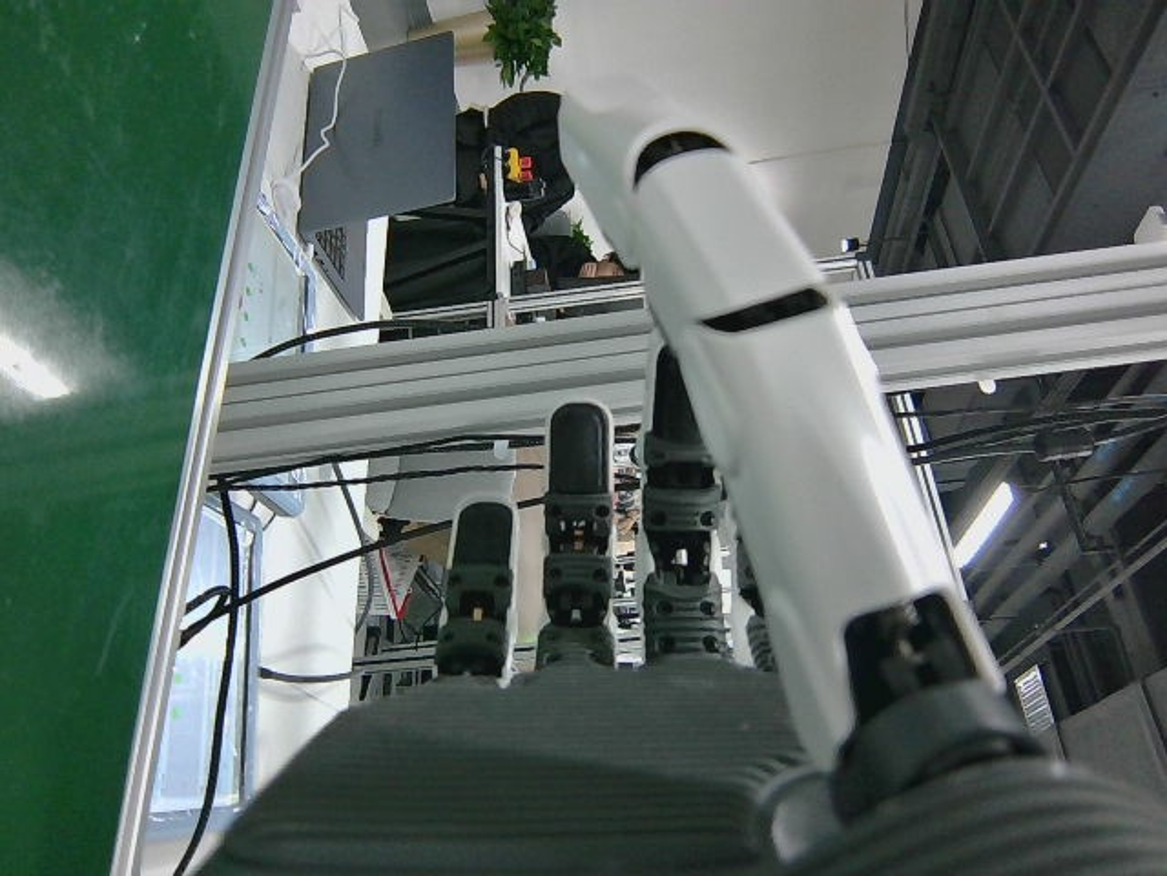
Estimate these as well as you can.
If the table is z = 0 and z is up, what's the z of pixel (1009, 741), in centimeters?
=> about 20.0 centimeters
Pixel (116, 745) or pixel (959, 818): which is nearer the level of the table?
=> pixel (116, 745)
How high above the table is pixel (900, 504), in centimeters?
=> about 19.7 centimeters
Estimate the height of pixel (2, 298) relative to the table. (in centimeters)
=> about 0.0 centimeters
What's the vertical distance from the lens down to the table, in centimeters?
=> about 17.3 centimeters
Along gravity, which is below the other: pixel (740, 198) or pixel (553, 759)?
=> pixel (553, 759)
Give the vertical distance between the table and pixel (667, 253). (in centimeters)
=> about 17.8 centimeters
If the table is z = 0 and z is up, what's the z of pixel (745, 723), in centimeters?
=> about 18.0 centimeters
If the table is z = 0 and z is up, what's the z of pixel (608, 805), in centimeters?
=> about 16.5 centimeters
